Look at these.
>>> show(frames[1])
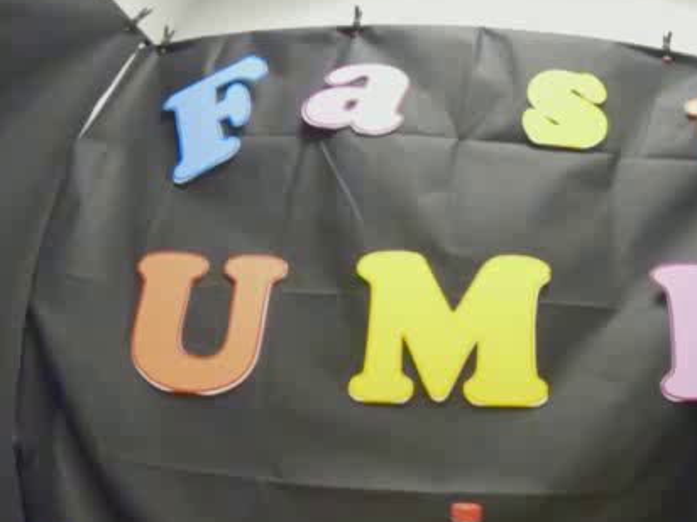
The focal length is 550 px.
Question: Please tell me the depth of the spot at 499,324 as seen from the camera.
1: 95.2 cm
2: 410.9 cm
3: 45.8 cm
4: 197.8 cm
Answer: 1

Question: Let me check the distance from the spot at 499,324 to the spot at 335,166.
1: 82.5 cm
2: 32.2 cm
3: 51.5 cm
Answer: 3

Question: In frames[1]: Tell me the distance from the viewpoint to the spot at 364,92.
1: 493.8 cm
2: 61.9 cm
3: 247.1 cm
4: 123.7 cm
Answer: 4

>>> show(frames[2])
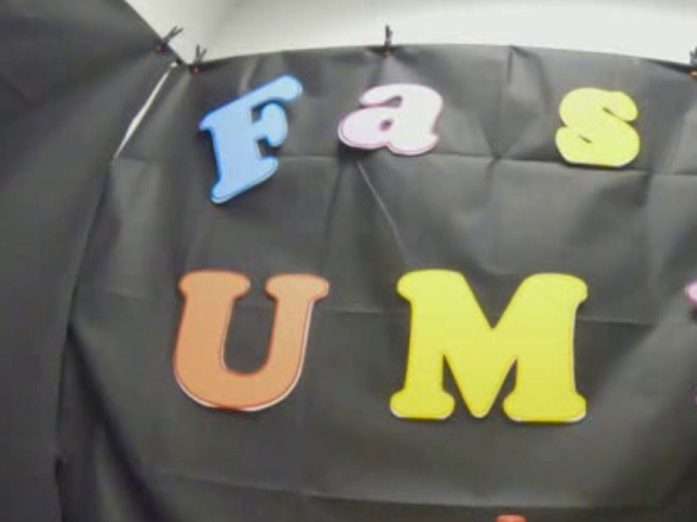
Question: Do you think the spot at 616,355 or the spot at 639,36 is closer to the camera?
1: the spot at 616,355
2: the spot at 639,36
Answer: 1

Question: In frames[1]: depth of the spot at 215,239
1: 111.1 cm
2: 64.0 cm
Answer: 1

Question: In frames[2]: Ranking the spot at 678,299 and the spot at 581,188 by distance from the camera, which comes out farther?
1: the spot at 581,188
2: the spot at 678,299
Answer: 1

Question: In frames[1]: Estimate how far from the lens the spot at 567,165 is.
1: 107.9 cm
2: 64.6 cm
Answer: 1

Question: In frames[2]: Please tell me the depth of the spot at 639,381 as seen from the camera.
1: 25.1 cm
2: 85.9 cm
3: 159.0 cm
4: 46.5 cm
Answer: 2

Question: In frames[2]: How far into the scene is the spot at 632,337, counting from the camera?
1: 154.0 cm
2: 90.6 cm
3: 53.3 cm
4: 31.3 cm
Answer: 2

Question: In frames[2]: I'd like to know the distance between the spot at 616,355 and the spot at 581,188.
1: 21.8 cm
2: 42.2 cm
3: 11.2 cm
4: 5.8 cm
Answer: 2

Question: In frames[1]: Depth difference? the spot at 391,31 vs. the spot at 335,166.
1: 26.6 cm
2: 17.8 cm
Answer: 2

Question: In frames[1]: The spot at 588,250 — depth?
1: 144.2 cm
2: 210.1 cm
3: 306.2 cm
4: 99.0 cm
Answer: 4

